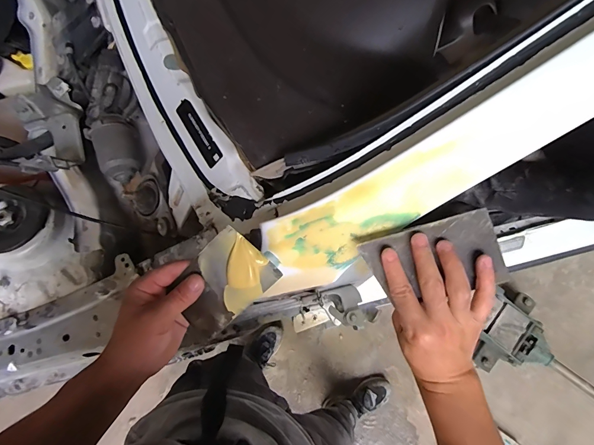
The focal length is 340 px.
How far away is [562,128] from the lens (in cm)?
27.3

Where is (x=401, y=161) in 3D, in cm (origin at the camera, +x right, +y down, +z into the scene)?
(9.5, -5.5, 30.5)

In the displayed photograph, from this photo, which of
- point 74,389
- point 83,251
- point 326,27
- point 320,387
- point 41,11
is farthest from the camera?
point 320,387

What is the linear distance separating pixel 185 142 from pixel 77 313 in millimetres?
304

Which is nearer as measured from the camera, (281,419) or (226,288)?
(226,288)

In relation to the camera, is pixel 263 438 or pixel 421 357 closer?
pixel 421 357

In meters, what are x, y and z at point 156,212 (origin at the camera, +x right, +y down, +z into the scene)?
(-0.204, -0.015, 0.493)

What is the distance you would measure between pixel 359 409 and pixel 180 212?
3.233 feet

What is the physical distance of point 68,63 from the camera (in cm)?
55.6

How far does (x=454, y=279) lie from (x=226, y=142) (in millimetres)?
304

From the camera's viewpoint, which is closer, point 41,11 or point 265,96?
point 265,96

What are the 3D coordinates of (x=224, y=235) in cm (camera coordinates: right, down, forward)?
(-6.7, 1.2, 31.6)

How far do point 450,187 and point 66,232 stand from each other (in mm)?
550

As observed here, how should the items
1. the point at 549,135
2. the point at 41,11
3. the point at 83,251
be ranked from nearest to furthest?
the point at 549,135, the point at 83,251, the point at 41,11

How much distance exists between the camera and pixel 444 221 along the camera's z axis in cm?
32.1

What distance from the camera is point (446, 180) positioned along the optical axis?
306 mm

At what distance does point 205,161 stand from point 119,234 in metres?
0.250

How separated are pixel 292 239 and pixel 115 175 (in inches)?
12.56

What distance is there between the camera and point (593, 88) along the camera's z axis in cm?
25.5

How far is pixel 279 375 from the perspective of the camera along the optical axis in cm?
125.5

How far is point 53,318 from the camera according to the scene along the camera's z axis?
50.8 cm

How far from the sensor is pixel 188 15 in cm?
46.1

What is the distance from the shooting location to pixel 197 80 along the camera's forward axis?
17.45 inches
